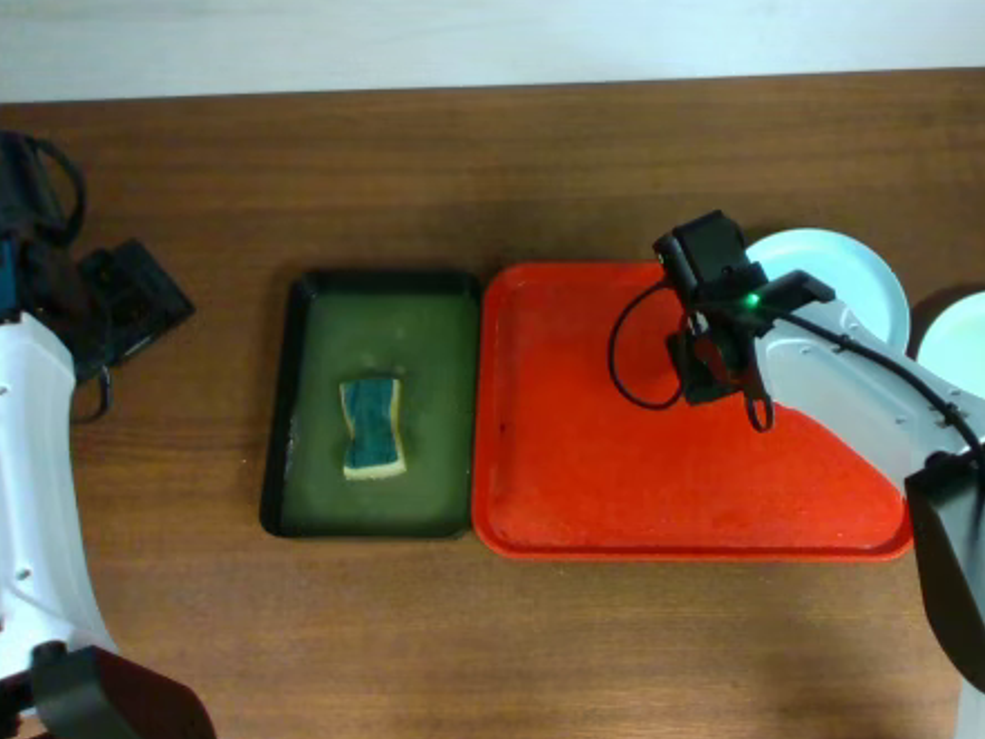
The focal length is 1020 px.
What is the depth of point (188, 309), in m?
0.715
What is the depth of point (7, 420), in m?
0.462
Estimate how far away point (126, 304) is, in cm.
68.5
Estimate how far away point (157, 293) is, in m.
0.711
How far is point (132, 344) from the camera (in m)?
0.684
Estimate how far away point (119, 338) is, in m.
0.683
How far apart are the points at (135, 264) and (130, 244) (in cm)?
1.5
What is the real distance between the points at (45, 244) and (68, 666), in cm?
23.4
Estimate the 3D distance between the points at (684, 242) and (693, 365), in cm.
14.1
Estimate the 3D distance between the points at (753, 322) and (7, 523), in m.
0.425
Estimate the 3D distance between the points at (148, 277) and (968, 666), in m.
0.581
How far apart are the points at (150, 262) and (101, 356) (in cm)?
8.3
